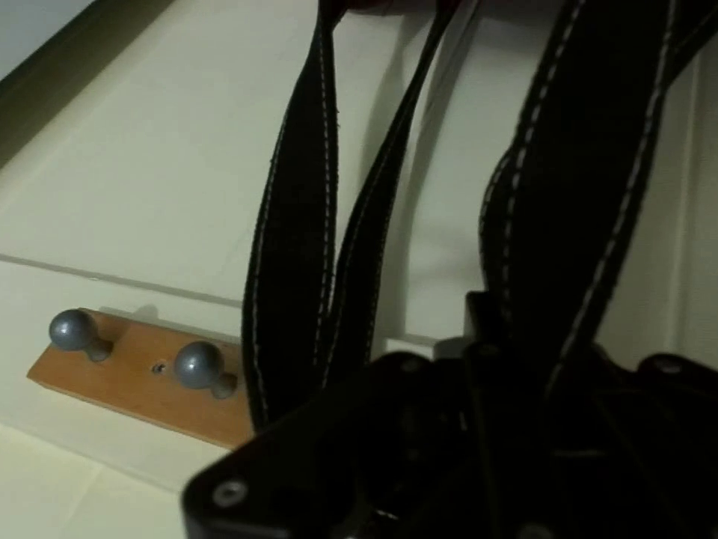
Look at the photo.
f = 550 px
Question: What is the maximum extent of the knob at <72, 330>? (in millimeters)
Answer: 30

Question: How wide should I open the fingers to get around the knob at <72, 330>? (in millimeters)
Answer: 17

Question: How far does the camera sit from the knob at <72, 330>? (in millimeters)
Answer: 248

